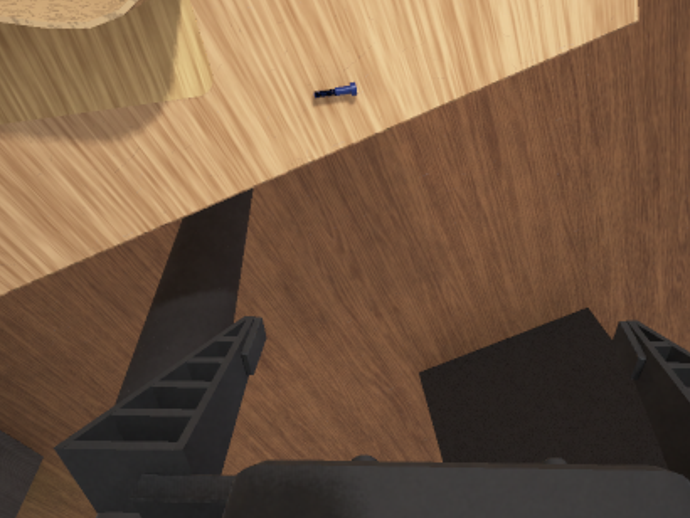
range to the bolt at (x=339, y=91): 11.5 inches.
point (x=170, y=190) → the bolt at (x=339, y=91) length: 5.0 inches.
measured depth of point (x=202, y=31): 10.8 inches.
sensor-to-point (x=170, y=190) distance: 12.9 inches.
